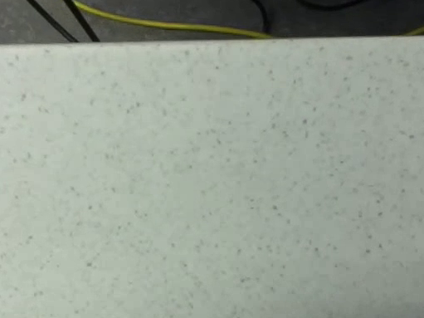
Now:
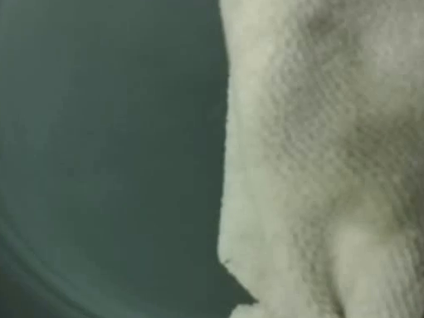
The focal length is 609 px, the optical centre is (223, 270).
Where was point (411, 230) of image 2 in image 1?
out of view
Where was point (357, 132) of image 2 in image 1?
out of view
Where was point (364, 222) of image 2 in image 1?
out of view
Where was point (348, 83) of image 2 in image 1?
out of view
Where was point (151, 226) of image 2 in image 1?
out of view
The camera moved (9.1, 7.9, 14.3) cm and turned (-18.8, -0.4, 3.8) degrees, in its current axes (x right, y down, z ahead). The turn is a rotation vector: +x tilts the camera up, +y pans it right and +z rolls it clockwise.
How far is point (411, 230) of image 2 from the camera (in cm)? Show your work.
Same point in image 1: out of view, so can't triangulate
Depth by eye ≈ 14.3 cm
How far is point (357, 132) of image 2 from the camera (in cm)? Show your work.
Same point in image 1: out of view, so can't triangulate
Depth by eye ≈ 14.4 cm
